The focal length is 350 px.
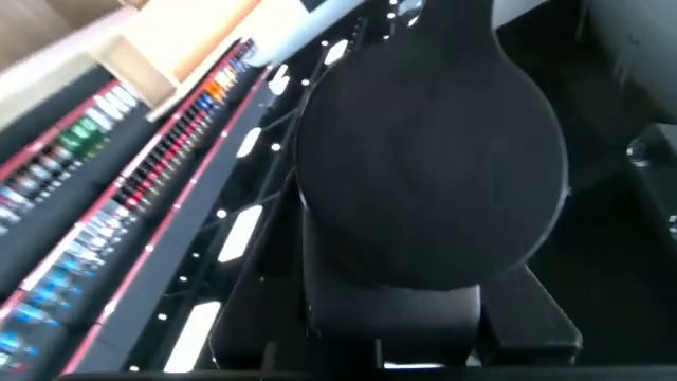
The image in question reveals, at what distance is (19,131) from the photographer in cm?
54.8
